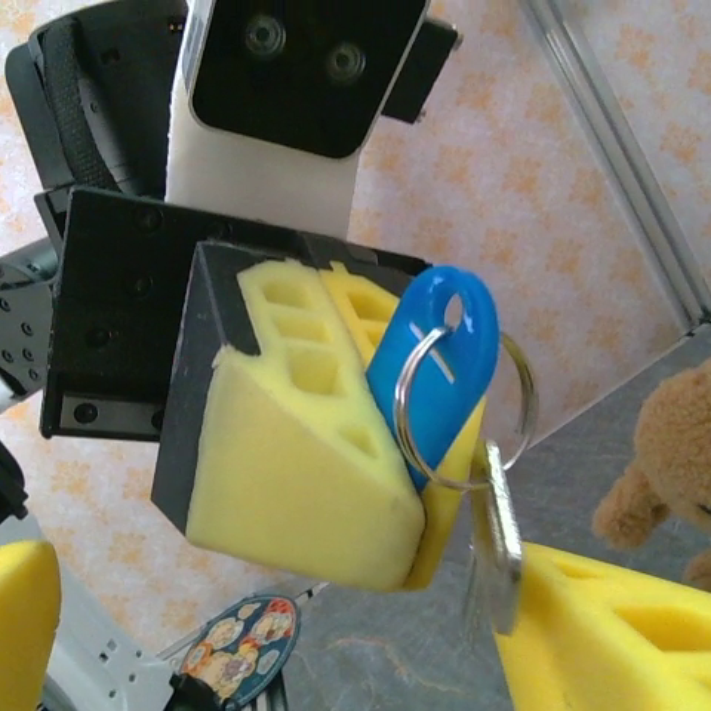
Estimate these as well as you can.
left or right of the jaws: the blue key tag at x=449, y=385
Right, as far as I can tell.
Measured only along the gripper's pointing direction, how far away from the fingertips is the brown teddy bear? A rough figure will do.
Approx. 18 cm.
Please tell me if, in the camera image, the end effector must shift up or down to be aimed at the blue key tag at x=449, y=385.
Camera frame says up.
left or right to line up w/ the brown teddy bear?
Pretty sure it's right.
